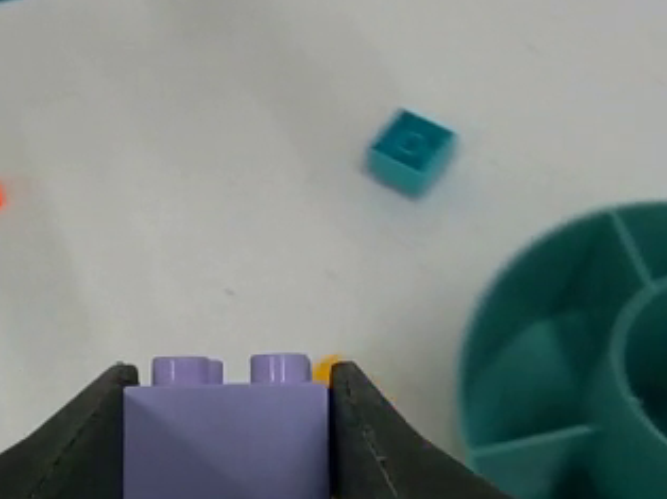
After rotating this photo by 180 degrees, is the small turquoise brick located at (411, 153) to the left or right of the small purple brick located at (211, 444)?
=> left
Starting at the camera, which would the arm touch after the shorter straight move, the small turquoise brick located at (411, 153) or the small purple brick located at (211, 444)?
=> the small purple brick
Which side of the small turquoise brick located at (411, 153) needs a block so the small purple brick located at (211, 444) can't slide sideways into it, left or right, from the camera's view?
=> left
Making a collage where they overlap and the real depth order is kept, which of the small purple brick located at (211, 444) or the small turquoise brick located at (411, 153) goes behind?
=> the small turquoise brick
